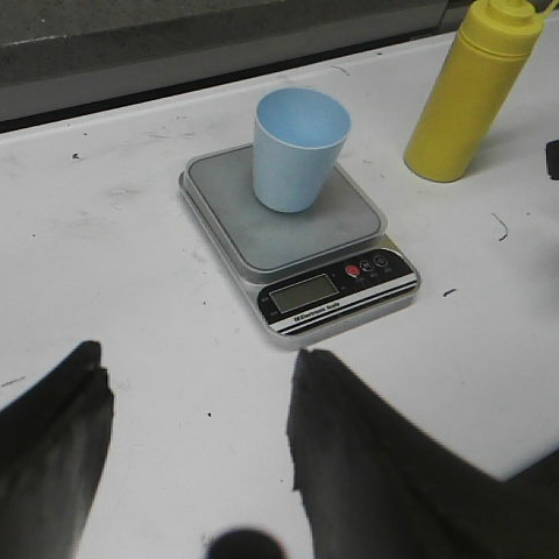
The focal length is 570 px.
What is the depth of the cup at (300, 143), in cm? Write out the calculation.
Real size ~ 10.0 cm
Edges: (293, 212), (306, 89)
Size in the image = sqrt((306 - 293)**2 + (212 - 89)**2) = 124 px
Distance = focal length * real size / size in the image = 570 * 10.0 / 124 = 46.0 cm
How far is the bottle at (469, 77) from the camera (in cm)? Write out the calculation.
Real size ~ 6.1 cm
Edges: (444, 64), (506, 97)
Size in the image = sqrt((506 - 444)**2 + (97 - 64)**2) = 70 px
Distance = focal length * real size / size in the image = 570 * 6.1 / 70 = 49.7 cm
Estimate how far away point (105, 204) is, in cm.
53.3
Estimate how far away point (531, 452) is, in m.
0.41
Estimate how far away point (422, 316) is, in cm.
47.8
